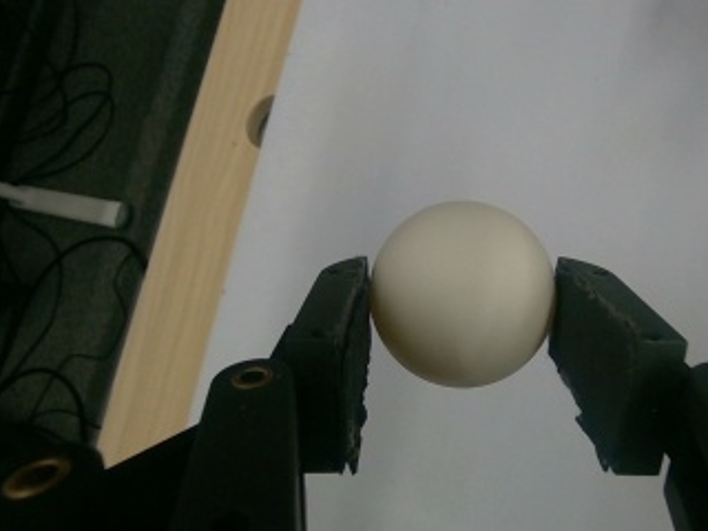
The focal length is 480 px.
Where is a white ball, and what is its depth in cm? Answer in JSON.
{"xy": [463, 271], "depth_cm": 8.7}
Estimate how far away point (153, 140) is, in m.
1.32
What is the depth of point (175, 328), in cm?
40.4
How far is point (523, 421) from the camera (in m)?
0.30
